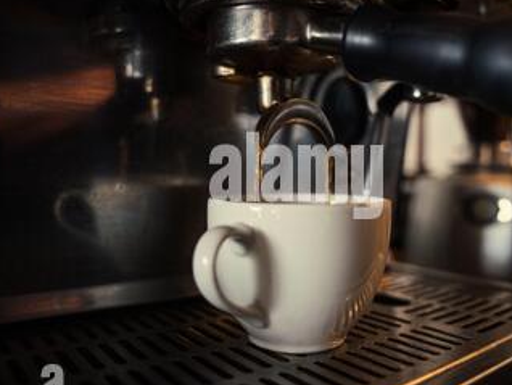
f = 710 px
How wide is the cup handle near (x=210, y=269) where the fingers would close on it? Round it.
1 inch
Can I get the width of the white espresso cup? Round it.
3 inches
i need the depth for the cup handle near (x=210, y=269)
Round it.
11 inches
